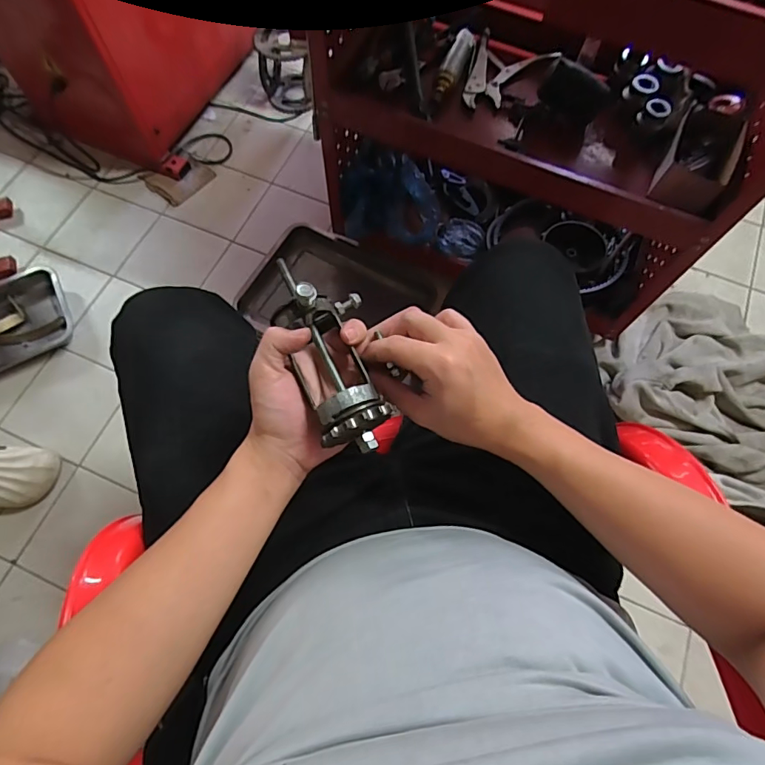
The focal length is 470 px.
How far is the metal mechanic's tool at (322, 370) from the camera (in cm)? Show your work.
Edges: (280, 258), (334, 447)
True size across the view ≈ 13.9 cm
Apparent size = sqrt((334 - 280)^2 + (447 - 258)^2) = 197 px
Depth = focal length * true size / apparent size = 470 * 13.9 / 197 = 33.2 cm
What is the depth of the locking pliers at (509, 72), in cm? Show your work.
Edges: (482, 34), (560, 57)
True size across the view ≈ 14.6 cm
Apparent size = sqrt((560 - 482)^2 + (57 - 34)^2) = 81 px
Depth = focal length * true size / apparent size = 470 * 14.6 / 81 = 84.7 cm
